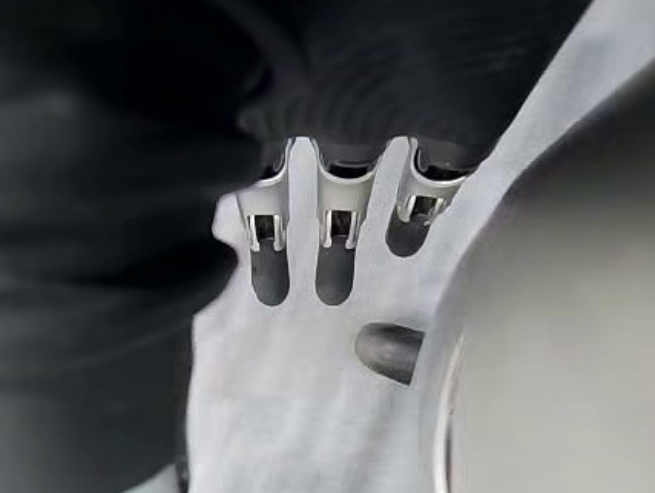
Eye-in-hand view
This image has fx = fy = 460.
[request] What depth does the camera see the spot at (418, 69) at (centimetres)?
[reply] 7.6 cm
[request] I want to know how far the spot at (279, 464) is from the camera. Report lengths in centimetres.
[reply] 54.1 cm
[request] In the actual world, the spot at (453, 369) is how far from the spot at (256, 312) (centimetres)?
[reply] 52.9 cm
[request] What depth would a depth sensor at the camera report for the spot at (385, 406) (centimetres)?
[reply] 51.5 cm
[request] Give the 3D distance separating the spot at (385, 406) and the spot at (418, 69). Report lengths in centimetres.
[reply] 49.0 cm
